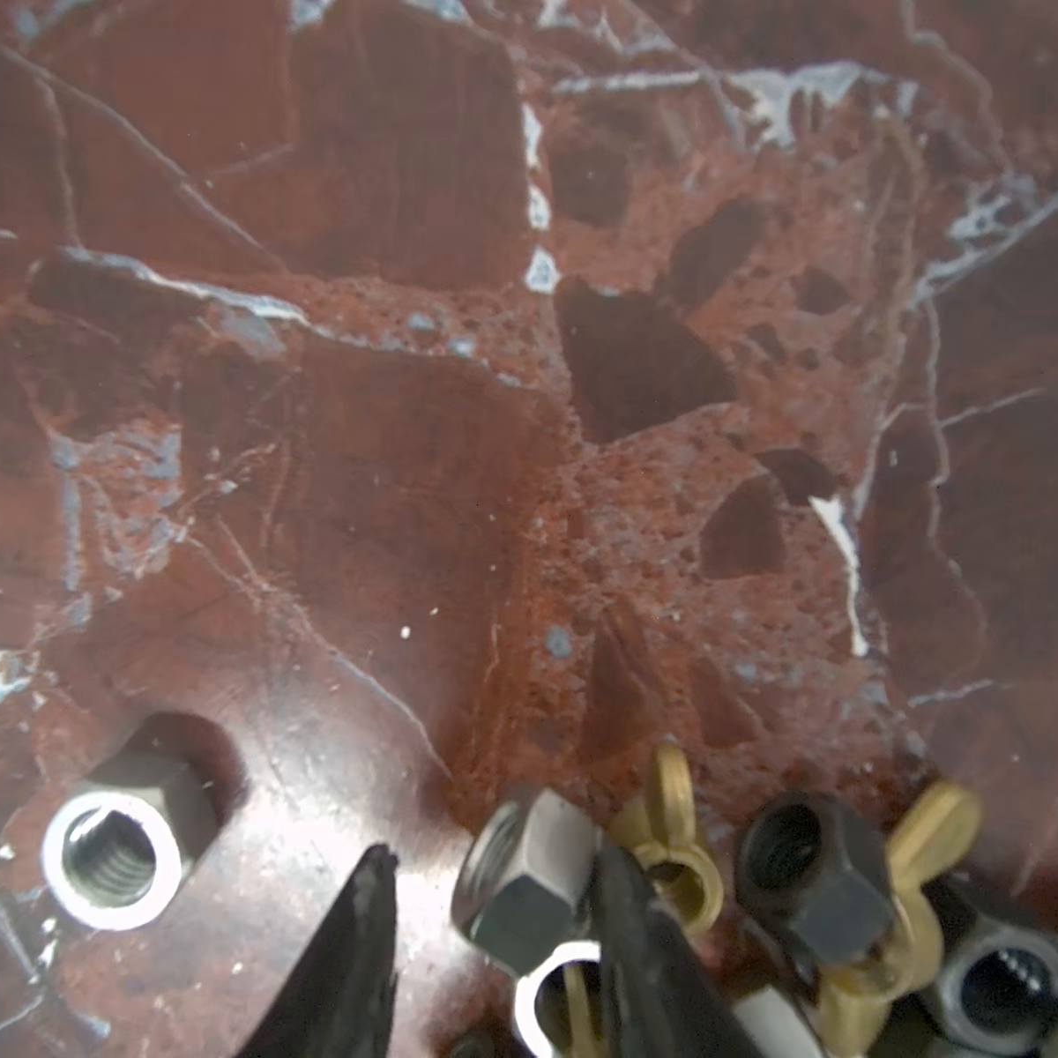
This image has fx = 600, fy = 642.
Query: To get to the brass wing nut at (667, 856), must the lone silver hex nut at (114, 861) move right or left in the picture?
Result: right
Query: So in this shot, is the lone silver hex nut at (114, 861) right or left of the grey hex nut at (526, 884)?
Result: left
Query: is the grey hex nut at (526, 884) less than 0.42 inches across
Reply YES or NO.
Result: NO.
